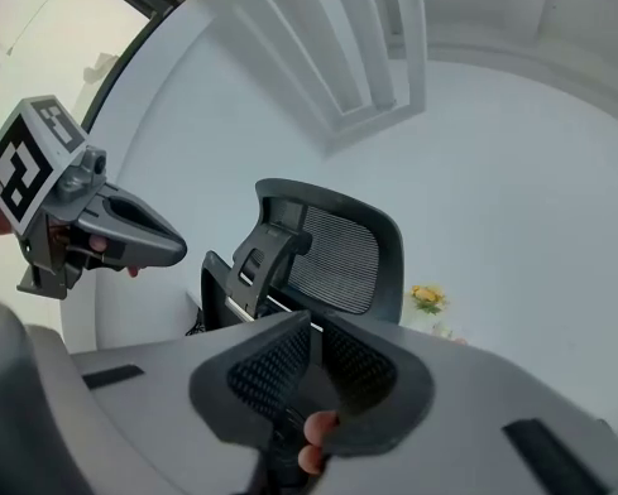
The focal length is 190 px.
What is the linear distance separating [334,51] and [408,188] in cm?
77.3

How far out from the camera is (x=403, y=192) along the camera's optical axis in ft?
2.911

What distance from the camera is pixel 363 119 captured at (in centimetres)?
100.7

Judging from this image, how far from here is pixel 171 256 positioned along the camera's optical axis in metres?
0.155

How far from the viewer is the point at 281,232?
25.6 centimetres

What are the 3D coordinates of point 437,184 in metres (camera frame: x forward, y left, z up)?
(0.808, -0.651, 0.301)

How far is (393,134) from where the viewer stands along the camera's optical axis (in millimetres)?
927

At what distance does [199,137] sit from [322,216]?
542 mm

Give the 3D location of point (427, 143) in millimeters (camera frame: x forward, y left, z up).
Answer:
(836, -654, 558)

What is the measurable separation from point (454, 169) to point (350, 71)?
0.738 m

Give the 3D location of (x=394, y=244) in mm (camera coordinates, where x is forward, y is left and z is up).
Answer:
(222, -106, 2)

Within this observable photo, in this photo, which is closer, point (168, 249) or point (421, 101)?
point (168, 249)

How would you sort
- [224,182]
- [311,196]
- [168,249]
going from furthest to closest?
[224,182] > [311,196] > [168,249]

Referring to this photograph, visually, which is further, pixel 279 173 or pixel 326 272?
pixel 279 173

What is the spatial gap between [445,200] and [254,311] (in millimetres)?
970

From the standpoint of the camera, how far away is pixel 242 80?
0.505 m

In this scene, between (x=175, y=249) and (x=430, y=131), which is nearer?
(x=175, y=249)

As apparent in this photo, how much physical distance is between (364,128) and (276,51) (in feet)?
2.264

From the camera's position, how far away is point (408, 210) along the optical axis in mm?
870

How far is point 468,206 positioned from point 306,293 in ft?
3.047

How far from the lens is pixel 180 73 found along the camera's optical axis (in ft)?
1.154

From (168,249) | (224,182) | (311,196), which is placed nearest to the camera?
(168,249)

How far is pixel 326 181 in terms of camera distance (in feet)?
3.545
